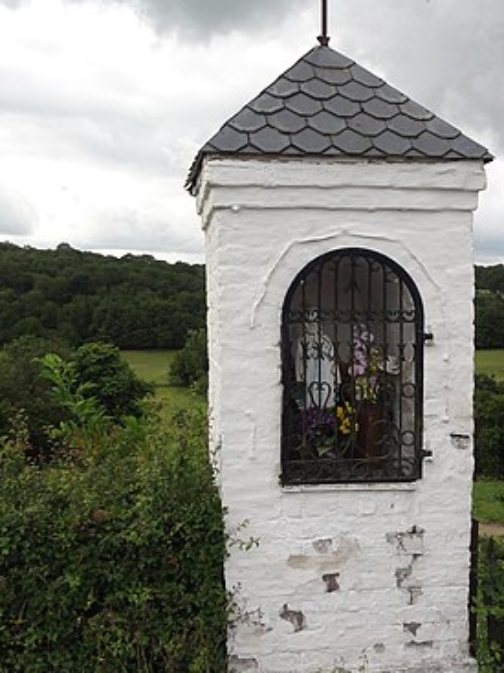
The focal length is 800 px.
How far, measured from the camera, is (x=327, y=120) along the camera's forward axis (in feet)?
14.7

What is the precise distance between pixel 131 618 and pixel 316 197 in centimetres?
241

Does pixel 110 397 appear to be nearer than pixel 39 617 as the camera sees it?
No

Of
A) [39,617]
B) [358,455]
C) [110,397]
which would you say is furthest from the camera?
[110,397]

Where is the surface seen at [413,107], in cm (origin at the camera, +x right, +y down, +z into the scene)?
(93, -132, 466)

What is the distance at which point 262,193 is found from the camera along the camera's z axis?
4.33 m

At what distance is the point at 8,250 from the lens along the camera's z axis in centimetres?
3214

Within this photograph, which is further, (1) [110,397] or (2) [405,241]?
(1) [110,397]

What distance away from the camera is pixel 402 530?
4375 millimetres

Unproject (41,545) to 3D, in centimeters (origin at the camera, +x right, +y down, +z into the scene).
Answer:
(-105, 104, 400)

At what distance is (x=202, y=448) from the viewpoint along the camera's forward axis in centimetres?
461

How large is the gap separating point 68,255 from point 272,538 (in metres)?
29.0

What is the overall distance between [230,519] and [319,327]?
1.20 meters

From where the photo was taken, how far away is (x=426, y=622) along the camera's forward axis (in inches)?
173

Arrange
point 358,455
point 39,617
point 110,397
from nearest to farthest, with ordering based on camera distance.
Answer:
point 39,617, point 358,455, point 110,397

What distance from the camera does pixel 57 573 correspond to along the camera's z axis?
403 cm

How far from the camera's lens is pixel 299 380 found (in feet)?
15.9

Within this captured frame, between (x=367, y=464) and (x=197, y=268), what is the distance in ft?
72.8

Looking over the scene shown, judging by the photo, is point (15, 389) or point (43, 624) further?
point (15, 389)

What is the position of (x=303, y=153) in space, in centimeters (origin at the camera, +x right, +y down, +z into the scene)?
(27, -97, 430)

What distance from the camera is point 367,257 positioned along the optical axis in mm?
4431

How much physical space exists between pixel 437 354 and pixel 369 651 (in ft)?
5.60

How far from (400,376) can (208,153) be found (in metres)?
1.69
